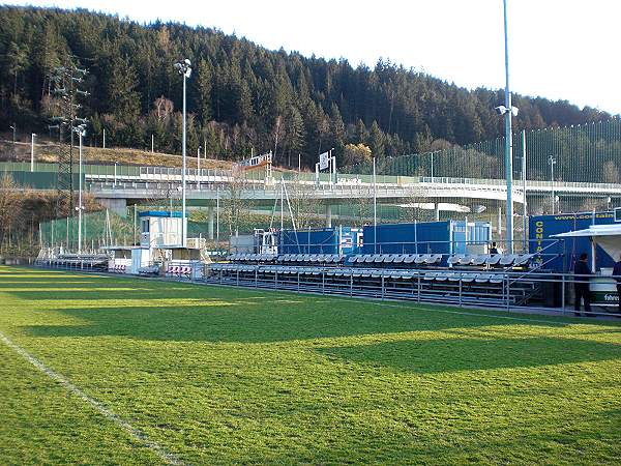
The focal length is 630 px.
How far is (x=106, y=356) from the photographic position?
420 inches

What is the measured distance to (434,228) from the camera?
96.9 feet

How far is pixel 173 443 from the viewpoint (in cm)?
595

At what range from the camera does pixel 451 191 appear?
57.2m

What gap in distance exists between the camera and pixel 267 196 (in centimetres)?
7425

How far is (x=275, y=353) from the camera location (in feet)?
36.8

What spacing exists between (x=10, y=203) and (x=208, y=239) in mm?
26634

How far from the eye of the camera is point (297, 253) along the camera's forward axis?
133ft

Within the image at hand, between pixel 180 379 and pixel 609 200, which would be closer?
pixel 180 379

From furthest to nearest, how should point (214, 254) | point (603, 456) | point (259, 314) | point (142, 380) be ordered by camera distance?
point (214, 254) > point (259, 314) > point (142, 380) > point (603, 456)

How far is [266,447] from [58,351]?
259 inches

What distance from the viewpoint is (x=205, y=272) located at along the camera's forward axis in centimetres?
3725

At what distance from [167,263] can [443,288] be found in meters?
23.4

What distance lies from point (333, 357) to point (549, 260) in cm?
1268

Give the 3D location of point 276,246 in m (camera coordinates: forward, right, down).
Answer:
(41.84, -2.25, 0.93)

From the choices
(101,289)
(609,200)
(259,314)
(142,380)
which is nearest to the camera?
(142,380)

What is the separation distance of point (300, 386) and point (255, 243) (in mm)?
37265

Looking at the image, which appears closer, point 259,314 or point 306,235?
point 259,314

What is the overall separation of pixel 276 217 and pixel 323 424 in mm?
65231

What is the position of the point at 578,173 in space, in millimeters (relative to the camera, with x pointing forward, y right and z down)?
(40938, 17488, -3890)

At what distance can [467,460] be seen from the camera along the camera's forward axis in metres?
5.57

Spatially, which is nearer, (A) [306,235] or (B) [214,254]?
(A) [306,235]

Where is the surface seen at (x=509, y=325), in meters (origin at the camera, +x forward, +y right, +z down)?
(15.55, 4.95, 2.30)
